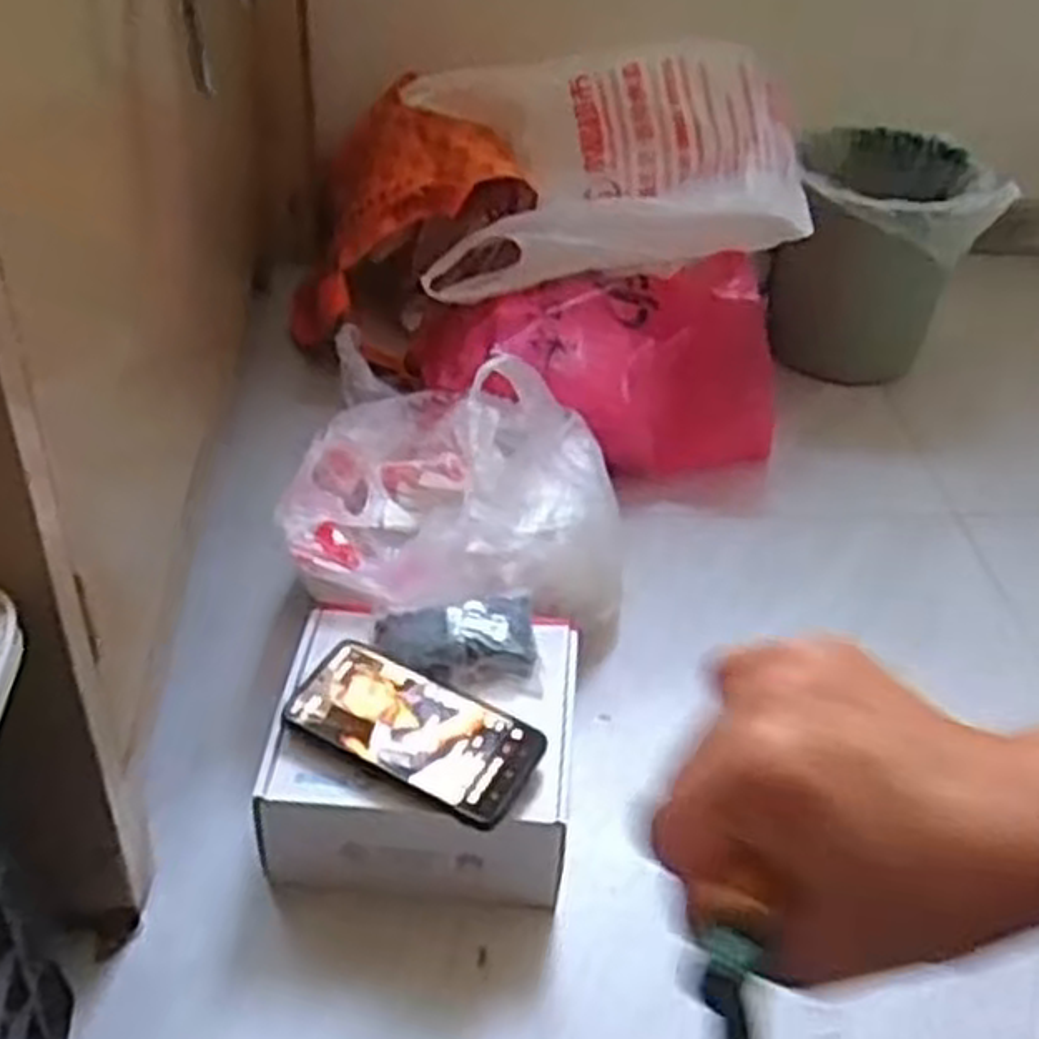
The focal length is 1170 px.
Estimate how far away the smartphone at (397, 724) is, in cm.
76.2
